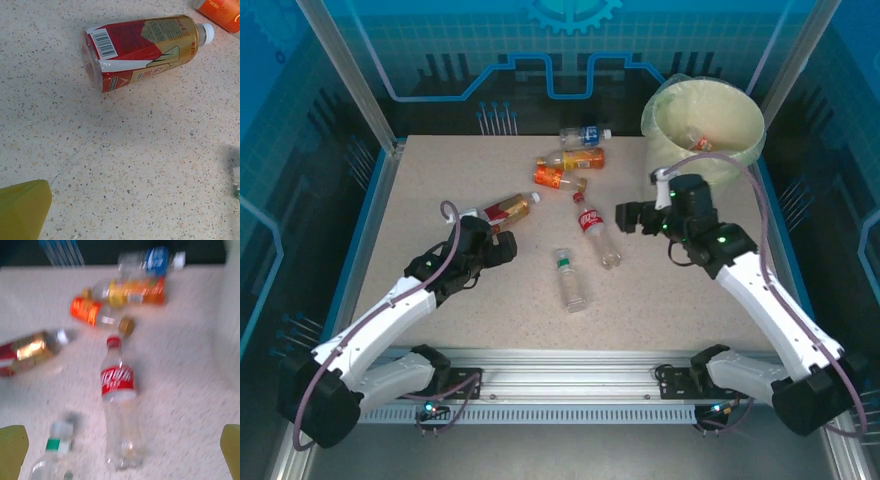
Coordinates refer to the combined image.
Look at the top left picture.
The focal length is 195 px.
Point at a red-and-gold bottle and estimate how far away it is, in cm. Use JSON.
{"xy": [144, 49], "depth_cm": 21.4}
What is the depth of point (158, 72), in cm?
25.8
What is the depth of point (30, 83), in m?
0.235
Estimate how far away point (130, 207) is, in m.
0.226
